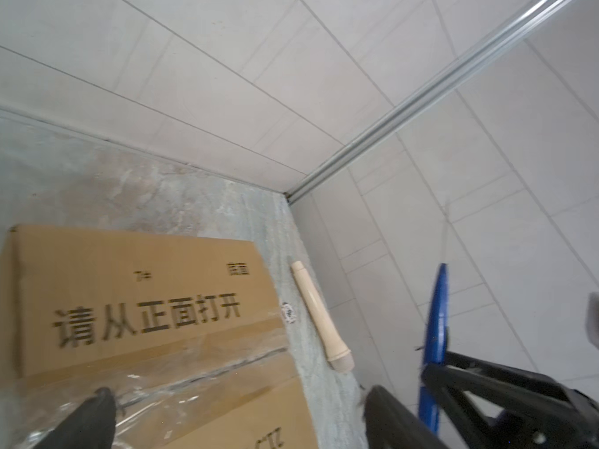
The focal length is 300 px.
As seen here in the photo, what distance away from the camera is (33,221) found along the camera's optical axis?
11.89 inches

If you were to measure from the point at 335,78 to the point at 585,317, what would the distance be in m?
0.562

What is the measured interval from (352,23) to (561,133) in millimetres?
411

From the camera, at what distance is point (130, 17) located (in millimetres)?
345

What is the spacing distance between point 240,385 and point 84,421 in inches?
6.33

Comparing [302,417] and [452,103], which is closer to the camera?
[302,417]

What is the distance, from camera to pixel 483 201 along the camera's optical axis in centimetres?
67.4

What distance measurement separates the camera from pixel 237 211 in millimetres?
643

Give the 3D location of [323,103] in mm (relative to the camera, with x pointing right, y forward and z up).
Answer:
(41, 637, 232)

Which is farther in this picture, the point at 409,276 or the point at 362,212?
the point at 362,212

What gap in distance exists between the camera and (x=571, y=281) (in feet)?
1.971

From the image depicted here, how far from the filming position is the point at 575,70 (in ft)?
2.029

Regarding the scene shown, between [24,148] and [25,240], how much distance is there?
0.300 metres

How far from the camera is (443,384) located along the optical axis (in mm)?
245

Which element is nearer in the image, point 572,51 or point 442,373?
point 442,373

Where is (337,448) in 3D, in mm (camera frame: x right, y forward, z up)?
(64, 552, -380)

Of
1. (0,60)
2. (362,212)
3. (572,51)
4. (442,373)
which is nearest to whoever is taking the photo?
(442,373)

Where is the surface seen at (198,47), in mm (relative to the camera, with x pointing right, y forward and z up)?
(-151, 419, 243)

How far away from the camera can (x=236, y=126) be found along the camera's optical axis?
1.938 ft

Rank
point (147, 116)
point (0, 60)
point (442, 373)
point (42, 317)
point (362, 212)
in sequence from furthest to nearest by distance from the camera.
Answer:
point (362, 212) → point (147, 116) → point (0, 60) → point (442, 373) → point (42, 317)

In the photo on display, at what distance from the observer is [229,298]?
24.4 cm

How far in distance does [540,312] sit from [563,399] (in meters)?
0.445

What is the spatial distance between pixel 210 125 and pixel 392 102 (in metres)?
0.421
